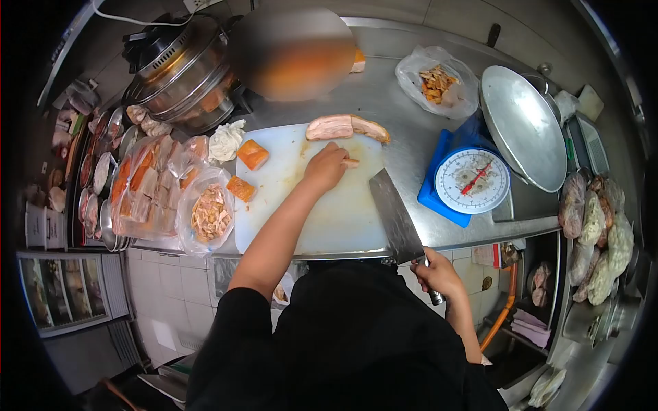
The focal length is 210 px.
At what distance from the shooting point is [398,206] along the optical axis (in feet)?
1.462

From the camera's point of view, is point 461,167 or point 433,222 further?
point 433,222

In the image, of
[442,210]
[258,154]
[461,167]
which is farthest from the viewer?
[442,210]

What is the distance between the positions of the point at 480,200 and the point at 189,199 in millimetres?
785

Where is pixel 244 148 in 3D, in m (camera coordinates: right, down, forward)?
(-0.234, -0.151, 0.482)

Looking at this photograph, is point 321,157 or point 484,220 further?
point 484,220

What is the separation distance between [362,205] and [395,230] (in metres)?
0.100

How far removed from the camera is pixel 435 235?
21.15 inches

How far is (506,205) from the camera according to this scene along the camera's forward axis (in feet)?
3.092

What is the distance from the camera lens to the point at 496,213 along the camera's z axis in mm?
917

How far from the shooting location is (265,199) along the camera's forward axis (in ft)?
1.686

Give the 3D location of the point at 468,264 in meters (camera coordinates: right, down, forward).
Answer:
(1.105, 0.475, 1.485)

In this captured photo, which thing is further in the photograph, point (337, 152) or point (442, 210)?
point (442, 210)

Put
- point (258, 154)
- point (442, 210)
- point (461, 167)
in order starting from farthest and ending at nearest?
1. point (442, 210)
2. point (258, 154)
3. point (461, 167)

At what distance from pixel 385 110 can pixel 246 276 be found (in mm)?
585

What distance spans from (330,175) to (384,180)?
0.413 feet

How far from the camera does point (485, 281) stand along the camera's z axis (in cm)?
141.5

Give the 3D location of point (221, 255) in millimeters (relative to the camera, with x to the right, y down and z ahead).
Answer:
(-331, 138, 529)

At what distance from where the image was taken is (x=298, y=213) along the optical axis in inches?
15.44

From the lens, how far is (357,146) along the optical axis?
20.92 inches

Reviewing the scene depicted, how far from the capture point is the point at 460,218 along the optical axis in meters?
0.535

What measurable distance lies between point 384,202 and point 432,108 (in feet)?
1.125

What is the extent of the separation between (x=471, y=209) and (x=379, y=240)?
0.905 ft
